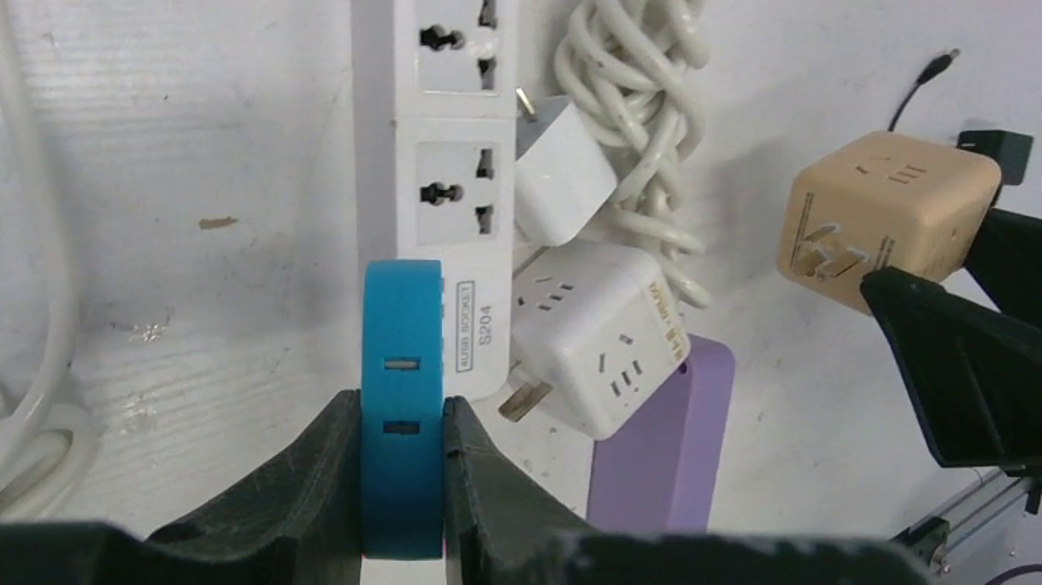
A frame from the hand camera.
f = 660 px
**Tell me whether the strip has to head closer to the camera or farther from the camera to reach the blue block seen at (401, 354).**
closer

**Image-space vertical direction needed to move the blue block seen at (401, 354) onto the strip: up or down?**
up

